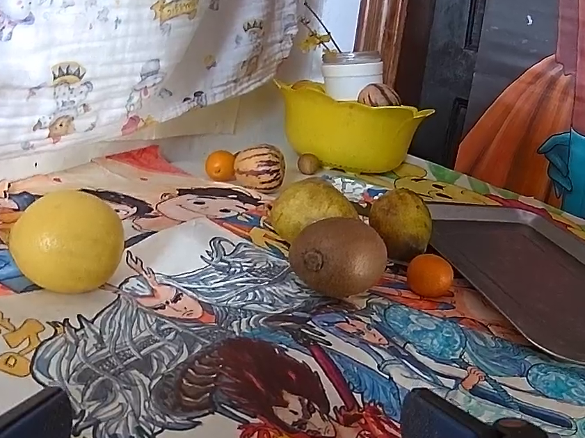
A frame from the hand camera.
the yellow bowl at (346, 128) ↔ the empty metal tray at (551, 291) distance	12.9 inches.
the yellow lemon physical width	2.4 inches.
